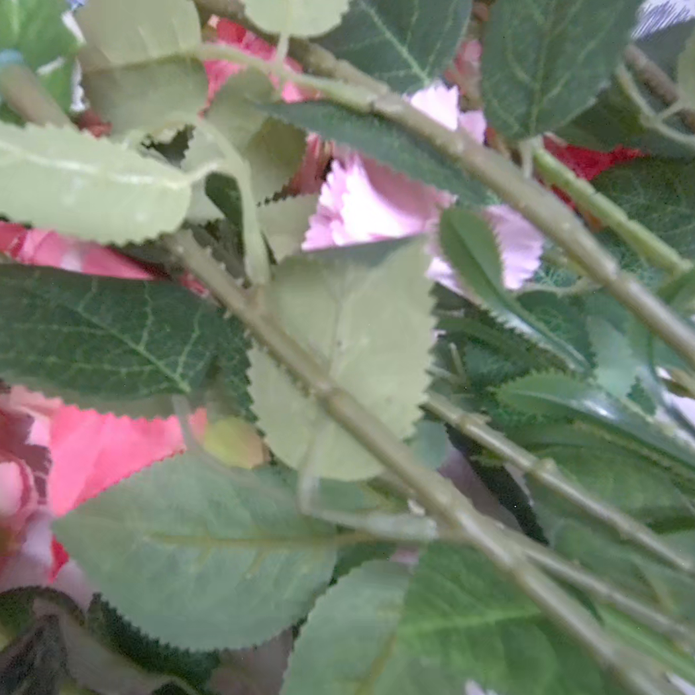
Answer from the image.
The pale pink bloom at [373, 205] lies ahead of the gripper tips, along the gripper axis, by 33 mm.
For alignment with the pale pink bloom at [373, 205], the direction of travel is right.
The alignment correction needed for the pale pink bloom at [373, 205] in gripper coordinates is 18 mm right and 78 mm up.
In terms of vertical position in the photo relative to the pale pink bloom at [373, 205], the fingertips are further down.
